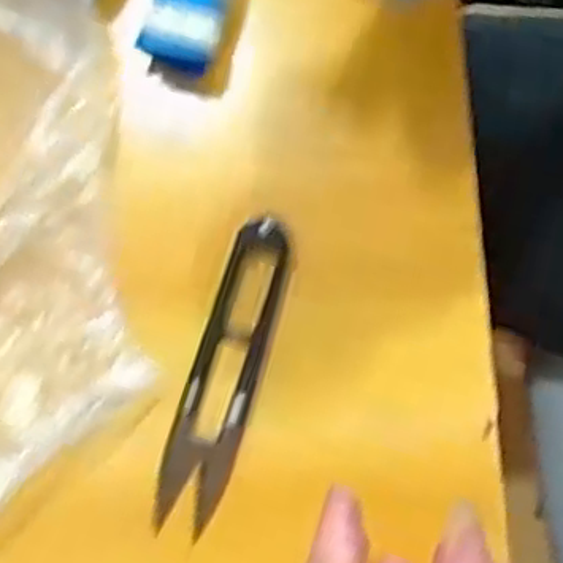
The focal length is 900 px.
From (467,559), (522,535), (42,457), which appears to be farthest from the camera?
(522,535)

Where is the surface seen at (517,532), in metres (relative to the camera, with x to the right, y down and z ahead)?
(0.106, 0.112, 0.404)

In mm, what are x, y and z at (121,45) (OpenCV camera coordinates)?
(-55, -81, 309)

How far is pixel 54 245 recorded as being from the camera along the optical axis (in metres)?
0.303

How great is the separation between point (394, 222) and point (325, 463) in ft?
0.274

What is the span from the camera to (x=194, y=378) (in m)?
0.298

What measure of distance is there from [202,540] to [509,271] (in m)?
0.197

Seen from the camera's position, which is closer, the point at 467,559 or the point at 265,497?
the point at 467,559

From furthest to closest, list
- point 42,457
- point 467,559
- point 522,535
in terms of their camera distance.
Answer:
point 522,535, point 42,457, point 467,559

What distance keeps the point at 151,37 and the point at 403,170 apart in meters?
0.097

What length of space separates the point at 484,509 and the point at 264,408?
0.258 feet

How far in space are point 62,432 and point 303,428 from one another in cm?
7.7

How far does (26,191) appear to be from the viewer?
304mm

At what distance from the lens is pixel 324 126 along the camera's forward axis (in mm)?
313

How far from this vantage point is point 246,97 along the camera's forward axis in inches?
12.45

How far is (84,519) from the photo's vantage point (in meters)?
0.291

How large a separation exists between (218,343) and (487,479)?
99 mm

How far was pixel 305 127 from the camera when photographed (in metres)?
0.313

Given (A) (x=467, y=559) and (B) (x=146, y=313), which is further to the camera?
(B) (x=146, y=313)

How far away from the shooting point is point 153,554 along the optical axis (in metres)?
0.290

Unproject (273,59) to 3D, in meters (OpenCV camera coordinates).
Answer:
(-0.003, -0.080, 0.318)

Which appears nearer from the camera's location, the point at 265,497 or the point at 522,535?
the point at 265,497

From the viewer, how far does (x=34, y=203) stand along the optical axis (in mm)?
302
